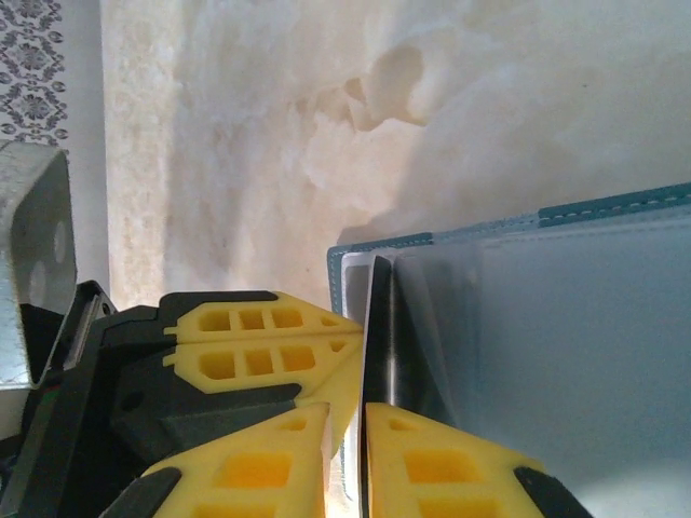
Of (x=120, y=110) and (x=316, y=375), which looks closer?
(x=316, y=375)

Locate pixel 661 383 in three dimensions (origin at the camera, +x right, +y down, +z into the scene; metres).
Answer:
(0.064, 0.024, 0.086)

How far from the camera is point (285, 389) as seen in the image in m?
0.117

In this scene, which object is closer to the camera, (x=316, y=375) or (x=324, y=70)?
(x=316, y=375)

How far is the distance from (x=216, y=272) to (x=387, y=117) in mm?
176

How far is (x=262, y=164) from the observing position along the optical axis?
222 mm

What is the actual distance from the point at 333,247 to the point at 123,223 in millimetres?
402

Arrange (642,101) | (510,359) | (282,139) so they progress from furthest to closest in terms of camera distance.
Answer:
(282,139)
(510,359)
(642,101)

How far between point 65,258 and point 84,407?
0.040 meters

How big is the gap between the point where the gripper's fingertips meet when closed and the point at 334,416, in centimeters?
3.5

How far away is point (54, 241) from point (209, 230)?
7.12 inches

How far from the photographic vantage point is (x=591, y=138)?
9.9cm

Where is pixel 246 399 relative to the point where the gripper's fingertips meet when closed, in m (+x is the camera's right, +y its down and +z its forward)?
(-0.027, 0.000, 0.018)

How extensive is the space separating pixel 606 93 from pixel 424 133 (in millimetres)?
54

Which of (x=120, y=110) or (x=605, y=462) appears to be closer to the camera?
(x=605, y=462)

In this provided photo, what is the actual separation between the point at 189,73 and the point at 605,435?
0.313 m

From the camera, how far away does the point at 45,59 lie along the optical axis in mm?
532

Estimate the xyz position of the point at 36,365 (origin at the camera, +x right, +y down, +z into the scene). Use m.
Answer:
(-0.072, 0.024, 0.097)

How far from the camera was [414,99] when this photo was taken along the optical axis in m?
0.140

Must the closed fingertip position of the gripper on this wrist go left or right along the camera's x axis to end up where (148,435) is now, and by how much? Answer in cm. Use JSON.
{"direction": "left", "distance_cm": 5.2}

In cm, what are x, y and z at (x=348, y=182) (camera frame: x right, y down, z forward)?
(0.1, -3.2, 17.0)

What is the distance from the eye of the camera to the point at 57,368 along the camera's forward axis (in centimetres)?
12.5

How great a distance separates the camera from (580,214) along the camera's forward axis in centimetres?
10.0

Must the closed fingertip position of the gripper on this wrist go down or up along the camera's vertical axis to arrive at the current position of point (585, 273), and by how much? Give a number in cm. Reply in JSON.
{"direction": "up", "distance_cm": 3.3}

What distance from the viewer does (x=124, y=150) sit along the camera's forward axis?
1.505ft

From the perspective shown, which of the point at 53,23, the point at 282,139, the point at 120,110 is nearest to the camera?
the point at 282,139

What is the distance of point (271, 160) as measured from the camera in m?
0.215
